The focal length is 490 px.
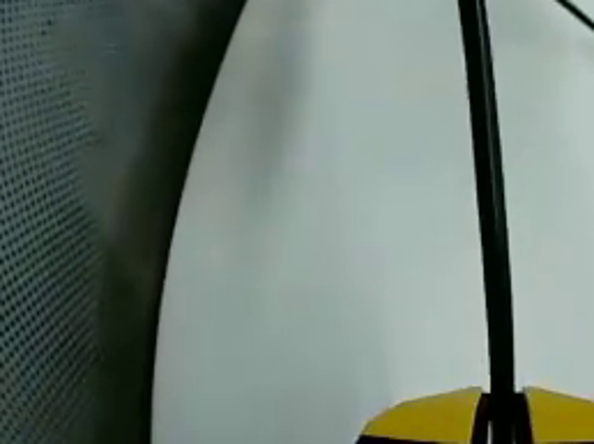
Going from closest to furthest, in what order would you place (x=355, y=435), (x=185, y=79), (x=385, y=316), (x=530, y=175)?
(x=355, y=435), (x=385, y=316), (x=530, y=175), (x=185, y=79)

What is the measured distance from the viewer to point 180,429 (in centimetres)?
17.9

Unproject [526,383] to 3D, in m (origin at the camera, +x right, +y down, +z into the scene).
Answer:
(0.091, 0.071, 0.183)

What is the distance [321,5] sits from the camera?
284mm

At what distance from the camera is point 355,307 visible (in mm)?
201

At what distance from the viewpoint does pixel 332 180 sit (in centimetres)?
22.8

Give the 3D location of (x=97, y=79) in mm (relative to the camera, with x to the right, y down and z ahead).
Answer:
(-103, -63, 220)

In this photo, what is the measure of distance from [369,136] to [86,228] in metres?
0.146

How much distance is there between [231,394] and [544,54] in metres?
0.270

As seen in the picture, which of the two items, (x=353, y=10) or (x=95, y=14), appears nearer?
(x=95, y=14)

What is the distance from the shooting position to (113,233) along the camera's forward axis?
222 mm

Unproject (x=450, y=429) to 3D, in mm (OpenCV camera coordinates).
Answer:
(27, 41, 86)

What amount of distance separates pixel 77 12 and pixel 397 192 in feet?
0.595

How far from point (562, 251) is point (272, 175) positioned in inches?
5.66

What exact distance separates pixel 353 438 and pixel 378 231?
0.299ft

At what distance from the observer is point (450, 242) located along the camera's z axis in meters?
0.213

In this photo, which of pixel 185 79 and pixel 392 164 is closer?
pixel 392 164

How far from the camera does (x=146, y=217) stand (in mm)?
241

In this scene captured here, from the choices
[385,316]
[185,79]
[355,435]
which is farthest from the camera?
[185,79]

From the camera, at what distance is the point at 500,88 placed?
25.6 centimetres

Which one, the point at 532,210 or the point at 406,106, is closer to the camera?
the point at 532,210

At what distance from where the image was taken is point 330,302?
0.202 m

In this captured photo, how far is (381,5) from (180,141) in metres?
0.150
